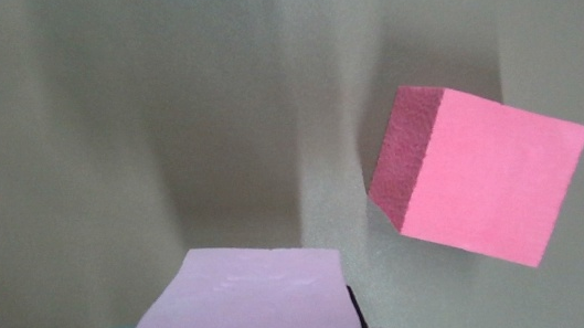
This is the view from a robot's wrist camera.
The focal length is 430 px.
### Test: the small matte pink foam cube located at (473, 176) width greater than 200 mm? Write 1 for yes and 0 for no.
0

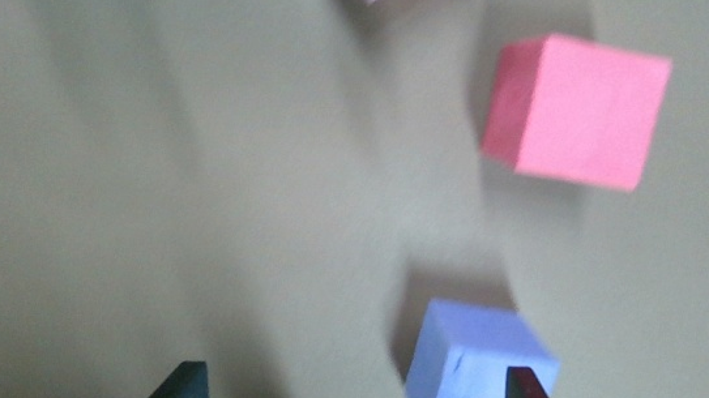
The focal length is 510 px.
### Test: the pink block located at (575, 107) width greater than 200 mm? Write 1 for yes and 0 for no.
0

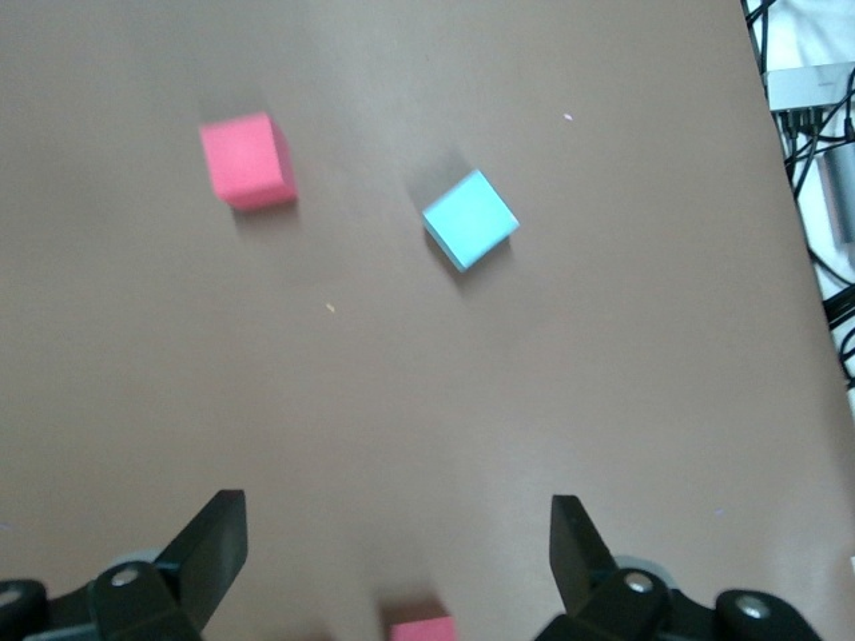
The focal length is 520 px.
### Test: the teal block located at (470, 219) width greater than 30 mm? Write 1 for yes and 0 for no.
1

